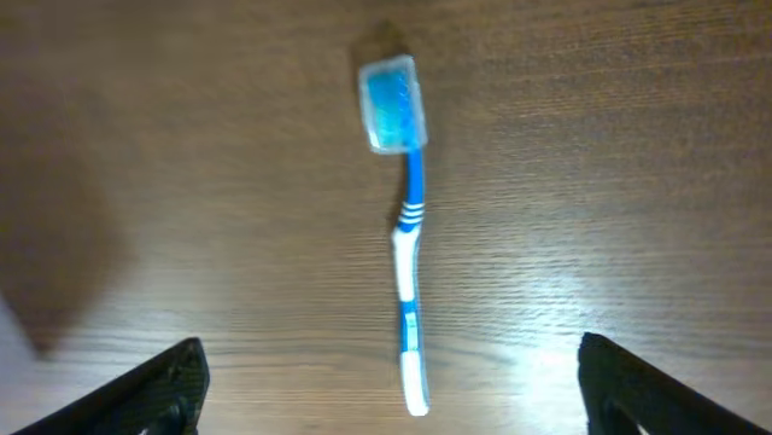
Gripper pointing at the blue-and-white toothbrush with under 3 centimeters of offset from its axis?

no

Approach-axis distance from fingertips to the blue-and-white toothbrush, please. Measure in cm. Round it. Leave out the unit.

9

